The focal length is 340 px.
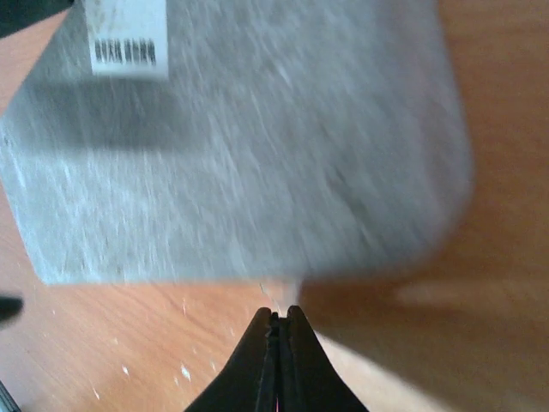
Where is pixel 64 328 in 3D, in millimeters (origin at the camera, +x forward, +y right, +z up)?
(253, -160, -94)

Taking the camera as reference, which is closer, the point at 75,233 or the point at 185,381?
the point at 75,233

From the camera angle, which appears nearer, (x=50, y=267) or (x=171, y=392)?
(x=50, y=267)

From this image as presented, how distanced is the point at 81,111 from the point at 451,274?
0.092m

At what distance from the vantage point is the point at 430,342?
77 mm

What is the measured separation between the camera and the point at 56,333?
0.271 metres

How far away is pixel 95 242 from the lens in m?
0.093

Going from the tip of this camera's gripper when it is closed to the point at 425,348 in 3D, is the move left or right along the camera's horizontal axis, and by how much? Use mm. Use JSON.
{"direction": "right", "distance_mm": 34}

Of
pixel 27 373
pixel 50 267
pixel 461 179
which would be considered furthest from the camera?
pixel 27 373

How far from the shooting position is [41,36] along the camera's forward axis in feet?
0.518

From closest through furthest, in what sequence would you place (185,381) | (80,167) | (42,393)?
1. (80,167)
2. (185,381)
3. (42,393)

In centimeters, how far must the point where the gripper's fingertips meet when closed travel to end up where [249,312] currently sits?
2.2

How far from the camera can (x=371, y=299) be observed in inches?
3.31

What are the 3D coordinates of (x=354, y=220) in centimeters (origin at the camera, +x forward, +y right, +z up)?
(6.6, 1.6, -0.3)

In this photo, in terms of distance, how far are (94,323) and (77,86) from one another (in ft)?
0.593

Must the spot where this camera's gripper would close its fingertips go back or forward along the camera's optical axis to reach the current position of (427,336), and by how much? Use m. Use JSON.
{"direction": "back", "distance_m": 0.019}

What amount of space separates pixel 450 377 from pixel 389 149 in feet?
0.181

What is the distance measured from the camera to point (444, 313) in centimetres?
7.4

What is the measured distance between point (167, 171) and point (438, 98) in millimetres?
53

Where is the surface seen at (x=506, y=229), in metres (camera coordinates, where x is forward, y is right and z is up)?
(0.063, 0.044, -0.005)

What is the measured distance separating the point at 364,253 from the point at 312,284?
2.8 centimetres

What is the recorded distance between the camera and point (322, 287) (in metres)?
0.092

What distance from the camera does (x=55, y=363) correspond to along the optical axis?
0.298 m

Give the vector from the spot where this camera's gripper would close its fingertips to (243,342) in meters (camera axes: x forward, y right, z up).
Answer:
(-0.025, -0.008, 0.004)

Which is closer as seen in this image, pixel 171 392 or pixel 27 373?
pixel 171 392

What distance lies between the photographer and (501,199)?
62mm

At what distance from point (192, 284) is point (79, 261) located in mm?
42
